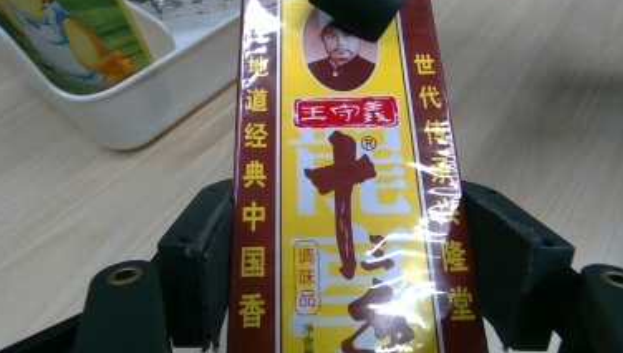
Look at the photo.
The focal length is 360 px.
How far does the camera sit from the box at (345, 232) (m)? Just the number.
0.076

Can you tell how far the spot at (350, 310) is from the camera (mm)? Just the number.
71

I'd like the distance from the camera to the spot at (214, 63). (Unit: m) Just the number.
0.221

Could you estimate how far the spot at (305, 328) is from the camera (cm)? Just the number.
7.0

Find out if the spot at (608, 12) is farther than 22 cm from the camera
Yes

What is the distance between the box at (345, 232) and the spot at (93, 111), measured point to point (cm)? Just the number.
16.3

